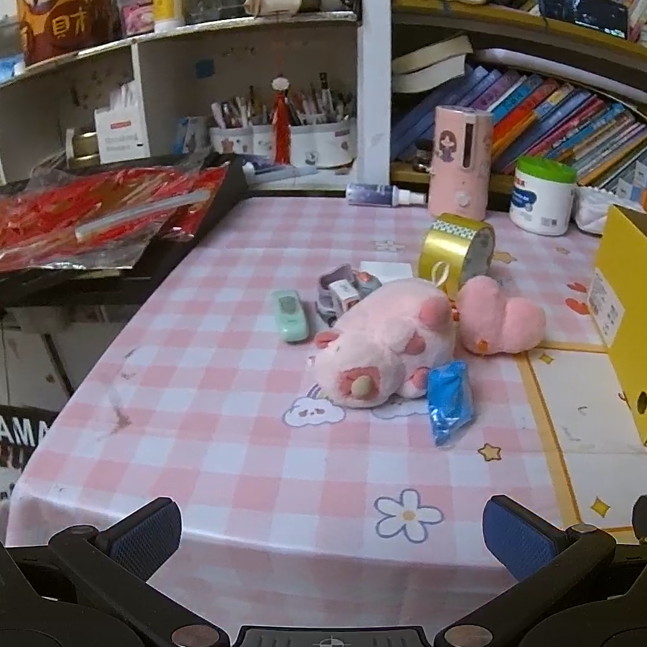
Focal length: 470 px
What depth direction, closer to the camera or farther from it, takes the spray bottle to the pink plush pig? Closer.
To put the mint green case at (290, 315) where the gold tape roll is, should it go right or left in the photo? Right.
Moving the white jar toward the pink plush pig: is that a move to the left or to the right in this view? Left.
